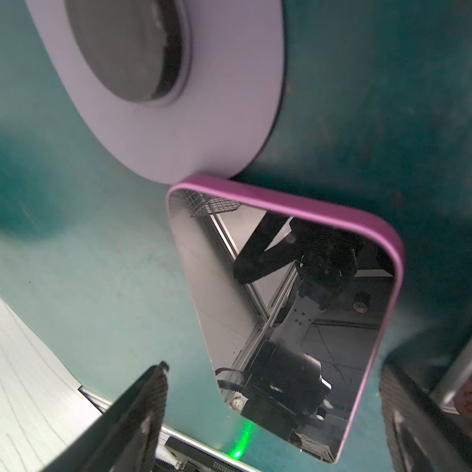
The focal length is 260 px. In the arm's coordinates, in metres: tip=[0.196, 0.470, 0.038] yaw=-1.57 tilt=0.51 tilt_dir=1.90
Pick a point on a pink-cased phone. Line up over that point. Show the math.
Pink-cased phone: pixel (292, 294)
Where the gripper would land: (287, 345)
Error right in the image ~ 0.001 m
Error up in the image ~ 0.028 m
Image right, in the arm's axes = (cos(yaw), sin(yaw)) = (cos(-1.57), sin(-1.57)) = (0.001, -1.000)
Image up, in the arm's axes = (-sin(yaw), cos(yaw)) = (1.000, 0.001)
Move = error right * image right + error up * image up = 0.001 * (0.001, -1.000) + 0.028 * (1.000, 0.001) = (0.028, -0.001) m
New position = tip + move = (0.196, 0.470) + (0.028, -0.001) = (0.224, 0.469) m
Distance to move = sqrt(0.028**2 + (-0.001)**2) = 0.028 m
Lined up to begin with (within 0.02 m)? 0.028 >= 0.02, so no
